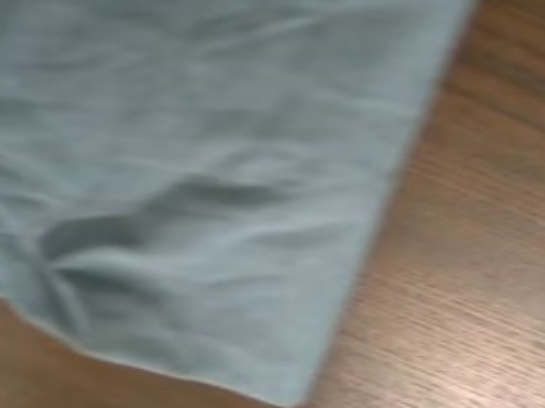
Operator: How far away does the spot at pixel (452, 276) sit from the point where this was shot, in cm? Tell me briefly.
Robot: The depth of the spot at pixel (452, 276) is 24 cm.
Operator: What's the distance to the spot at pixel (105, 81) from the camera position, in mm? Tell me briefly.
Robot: The depth of the spot at pixel (105, 81) is 227 mm.
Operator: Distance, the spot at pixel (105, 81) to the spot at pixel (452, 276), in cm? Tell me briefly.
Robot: The spot at pixel (105, 81) and the spot at pixel (452, 276) are 15 cm apart.
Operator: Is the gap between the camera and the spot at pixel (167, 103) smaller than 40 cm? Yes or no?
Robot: yes
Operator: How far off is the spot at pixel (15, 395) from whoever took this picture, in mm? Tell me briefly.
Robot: From the viewpoint of this photo, the spot at pixel (15, 395) is 281 mm away.
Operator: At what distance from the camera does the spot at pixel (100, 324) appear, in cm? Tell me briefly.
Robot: From where the picture was taken, the spot at pixel (100, 324) is about 26 cm away.
